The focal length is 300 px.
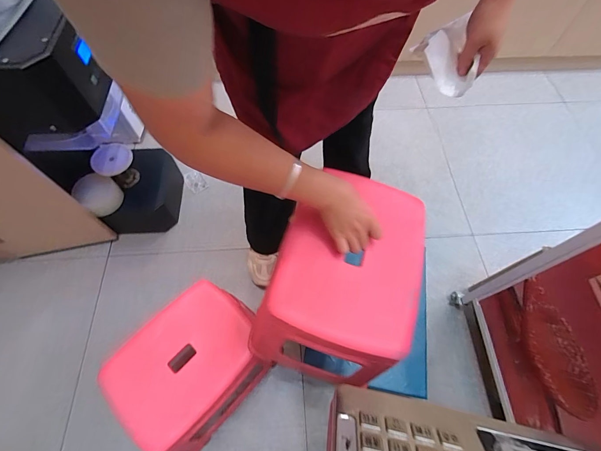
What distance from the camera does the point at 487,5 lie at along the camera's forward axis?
1.300 ft

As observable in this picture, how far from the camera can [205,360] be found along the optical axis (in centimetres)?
61.6

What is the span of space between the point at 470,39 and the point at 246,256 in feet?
2.56

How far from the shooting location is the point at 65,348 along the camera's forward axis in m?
0.87

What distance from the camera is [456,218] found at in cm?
108.1

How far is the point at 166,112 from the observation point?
0.30m

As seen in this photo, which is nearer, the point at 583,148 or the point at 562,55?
the point at 583,148

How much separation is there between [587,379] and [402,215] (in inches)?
15.55

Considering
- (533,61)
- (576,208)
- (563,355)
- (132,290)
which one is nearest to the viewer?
(563,355)

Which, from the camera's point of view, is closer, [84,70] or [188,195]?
[84,70]

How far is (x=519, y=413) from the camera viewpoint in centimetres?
65.5

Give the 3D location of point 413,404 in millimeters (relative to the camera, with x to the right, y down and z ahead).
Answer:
(287, 454, 783)

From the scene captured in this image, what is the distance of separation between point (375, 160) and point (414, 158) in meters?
0.15

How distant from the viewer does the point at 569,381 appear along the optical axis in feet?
1.75

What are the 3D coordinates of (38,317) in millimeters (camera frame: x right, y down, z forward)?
(-797, 277, 920)

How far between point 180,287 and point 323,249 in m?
0.66

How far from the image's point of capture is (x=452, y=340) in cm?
88.8

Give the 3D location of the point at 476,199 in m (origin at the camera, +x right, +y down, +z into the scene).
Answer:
(0.645, -0.095, 1.119)

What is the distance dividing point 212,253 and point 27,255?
1.922 feet

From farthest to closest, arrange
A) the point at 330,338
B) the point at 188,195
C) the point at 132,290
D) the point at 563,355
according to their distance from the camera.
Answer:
1. the point at 188,195
2. the point at 132,290
3. the point at 563,355
4. the point at 330,338

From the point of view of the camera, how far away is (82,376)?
818mm

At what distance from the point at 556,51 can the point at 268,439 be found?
2120mm
